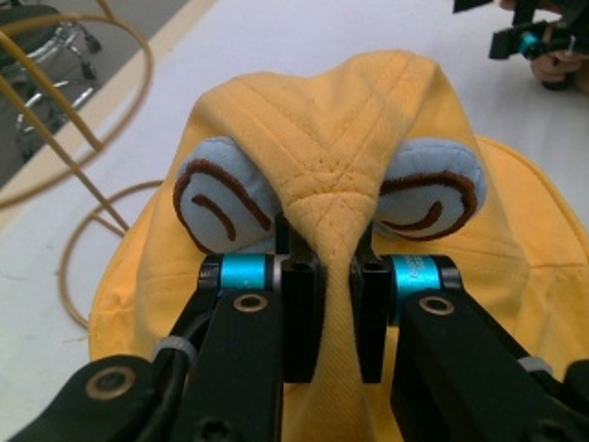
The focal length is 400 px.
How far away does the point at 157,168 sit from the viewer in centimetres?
41.3

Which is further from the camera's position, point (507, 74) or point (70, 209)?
point (507, 74)

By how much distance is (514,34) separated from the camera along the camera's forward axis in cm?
31.7

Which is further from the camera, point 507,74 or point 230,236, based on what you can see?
point 507,74

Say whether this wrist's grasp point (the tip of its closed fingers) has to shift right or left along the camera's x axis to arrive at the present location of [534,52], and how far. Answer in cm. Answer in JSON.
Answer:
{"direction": "right", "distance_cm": 18.3}

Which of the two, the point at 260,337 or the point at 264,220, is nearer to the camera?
the point at 260,337

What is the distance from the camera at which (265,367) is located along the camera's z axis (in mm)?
56

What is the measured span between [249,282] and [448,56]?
467mm

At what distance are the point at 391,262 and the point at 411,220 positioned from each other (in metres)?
0.06

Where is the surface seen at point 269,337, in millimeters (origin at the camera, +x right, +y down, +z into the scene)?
(-4, 18, 62)

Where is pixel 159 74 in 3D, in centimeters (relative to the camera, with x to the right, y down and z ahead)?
(-17.2, -18.6, 50.1)

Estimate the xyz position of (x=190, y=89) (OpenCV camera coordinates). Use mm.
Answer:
(-126, -159, 479)

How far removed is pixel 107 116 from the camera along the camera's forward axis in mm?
468

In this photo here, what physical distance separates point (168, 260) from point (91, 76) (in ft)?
5.49

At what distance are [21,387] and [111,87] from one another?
37.6 cm

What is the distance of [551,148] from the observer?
0.38 m

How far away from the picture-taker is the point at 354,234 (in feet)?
0.32

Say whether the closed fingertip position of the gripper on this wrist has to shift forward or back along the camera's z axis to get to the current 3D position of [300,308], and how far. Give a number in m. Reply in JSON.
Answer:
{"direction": "back", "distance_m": 0.030}

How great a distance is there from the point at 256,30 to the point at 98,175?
0.28m

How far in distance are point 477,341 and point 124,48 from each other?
6.335 feet

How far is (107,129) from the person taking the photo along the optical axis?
0.45m

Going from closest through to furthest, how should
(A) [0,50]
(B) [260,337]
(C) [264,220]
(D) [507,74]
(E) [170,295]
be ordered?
(B) [260,337] → (C) [264,220] → (E) [170,295] → (D) [507,74] → (A) [0,50]

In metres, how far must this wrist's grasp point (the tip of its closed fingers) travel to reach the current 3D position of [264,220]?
0.03

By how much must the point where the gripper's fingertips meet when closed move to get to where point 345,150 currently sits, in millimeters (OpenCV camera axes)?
(9, -28, 4)

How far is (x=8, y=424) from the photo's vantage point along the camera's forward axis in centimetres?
28.8

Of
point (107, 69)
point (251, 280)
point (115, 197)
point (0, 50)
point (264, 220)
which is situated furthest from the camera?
point (107, 69)

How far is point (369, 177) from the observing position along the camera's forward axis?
0.11 m
